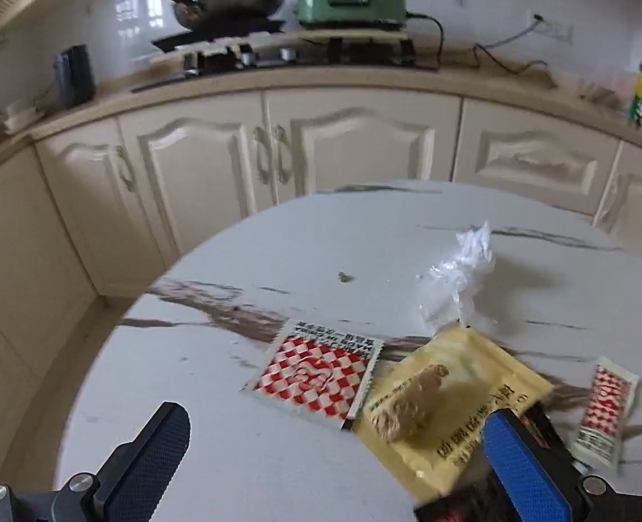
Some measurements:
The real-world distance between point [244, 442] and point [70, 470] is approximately 105mm.
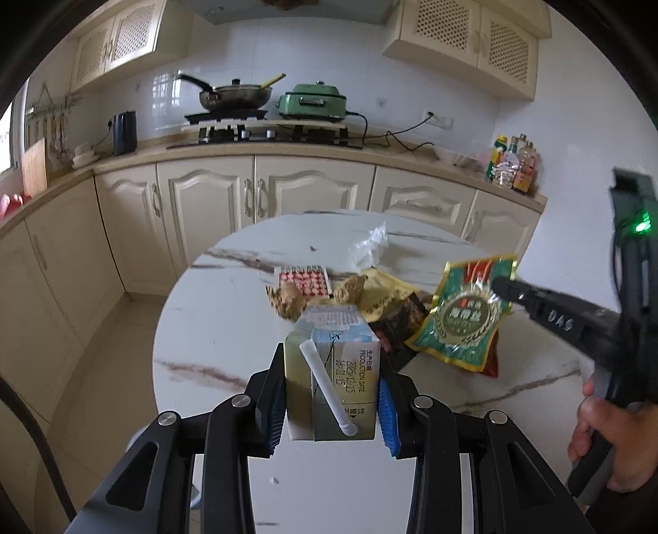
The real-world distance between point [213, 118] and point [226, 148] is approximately 229mm.
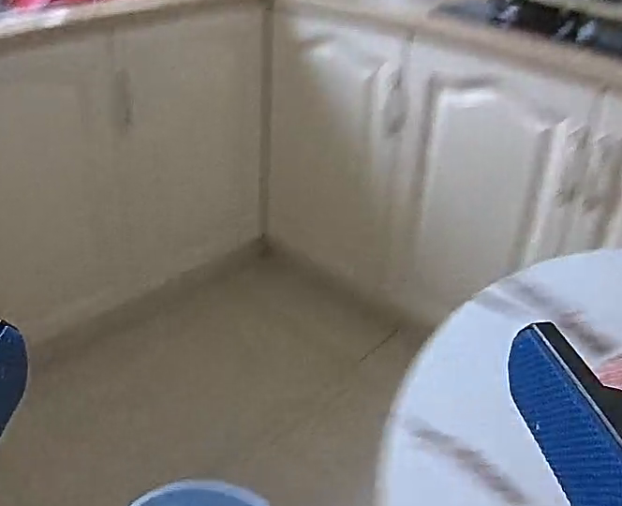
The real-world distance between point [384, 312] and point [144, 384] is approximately 608mm.
